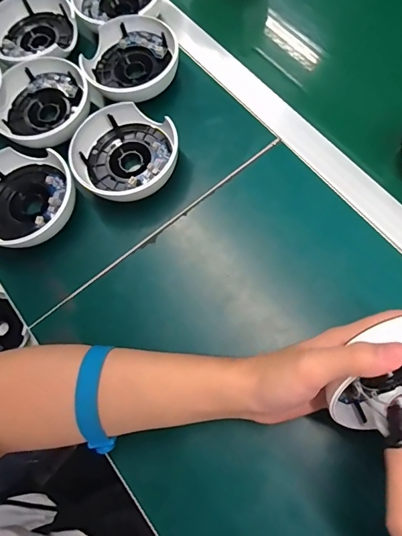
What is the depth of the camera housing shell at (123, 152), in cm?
44.6
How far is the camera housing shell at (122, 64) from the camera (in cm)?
49.1
